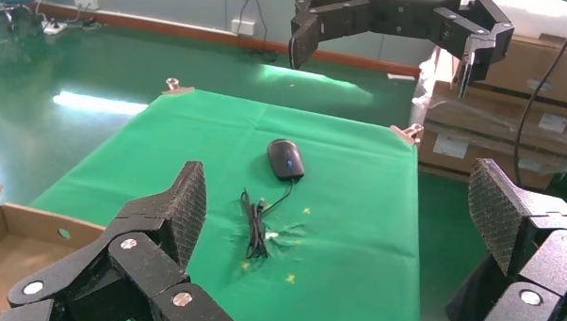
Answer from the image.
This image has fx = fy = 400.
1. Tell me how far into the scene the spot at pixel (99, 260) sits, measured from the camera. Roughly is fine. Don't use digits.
one hundred six millimetres
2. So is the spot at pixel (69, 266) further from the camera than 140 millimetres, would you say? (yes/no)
no
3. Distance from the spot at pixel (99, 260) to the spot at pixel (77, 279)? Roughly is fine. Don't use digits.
eight millimetres
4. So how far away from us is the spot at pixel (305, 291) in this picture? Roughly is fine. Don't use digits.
five hundred thirty-four millimetres
